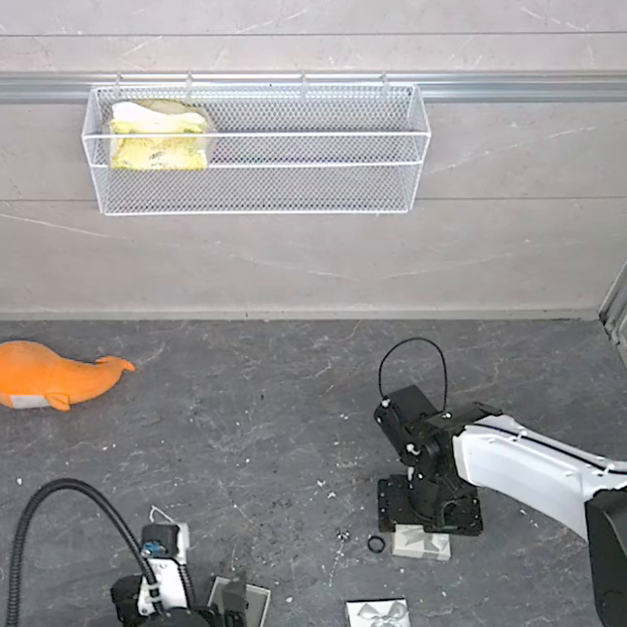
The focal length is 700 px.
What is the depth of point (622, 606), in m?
0.521
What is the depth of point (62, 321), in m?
1.234
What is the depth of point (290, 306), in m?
1.256
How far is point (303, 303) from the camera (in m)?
1.249
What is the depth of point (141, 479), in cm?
102.6
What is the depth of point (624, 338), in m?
1.268
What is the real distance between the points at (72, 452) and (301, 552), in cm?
37.4
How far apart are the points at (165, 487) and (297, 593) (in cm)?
24.2
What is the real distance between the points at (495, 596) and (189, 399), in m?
0.524
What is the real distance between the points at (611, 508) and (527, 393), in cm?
65.5
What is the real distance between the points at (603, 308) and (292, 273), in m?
0.563
